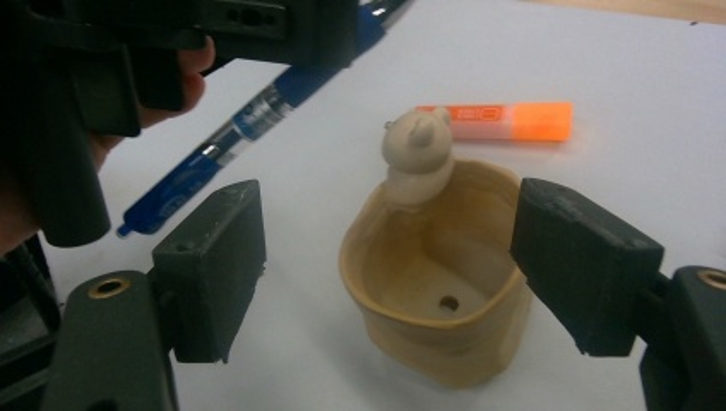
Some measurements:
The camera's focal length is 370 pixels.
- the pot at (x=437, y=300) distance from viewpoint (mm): 192
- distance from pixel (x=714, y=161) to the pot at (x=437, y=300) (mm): 181
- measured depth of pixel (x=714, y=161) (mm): 212
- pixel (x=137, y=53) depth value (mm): 131
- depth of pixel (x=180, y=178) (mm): 127
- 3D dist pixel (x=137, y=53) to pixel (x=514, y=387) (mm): 201
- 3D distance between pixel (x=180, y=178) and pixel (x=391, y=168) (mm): 78
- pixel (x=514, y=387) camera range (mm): 163
